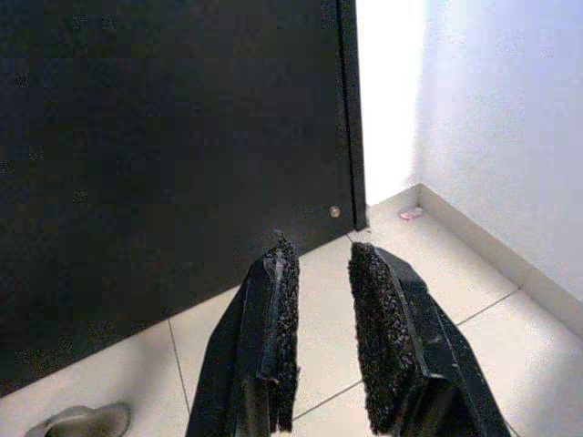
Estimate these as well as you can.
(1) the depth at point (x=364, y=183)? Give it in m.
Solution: Approx. 0.995 m.
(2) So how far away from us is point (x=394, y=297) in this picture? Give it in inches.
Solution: Approx. 3.2 in.
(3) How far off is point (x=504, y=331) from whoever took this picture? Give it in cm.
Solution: Approx. 82.1 cm.
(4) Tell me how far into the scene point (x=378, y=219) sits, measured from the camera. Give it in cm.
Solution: Approx. 109.2 cm.
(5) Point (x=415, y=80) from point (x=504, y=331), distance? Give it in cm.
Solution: Approx. 61.1 cm.
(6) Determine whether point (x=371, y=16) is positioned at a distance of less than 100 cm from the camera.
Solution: Yes.
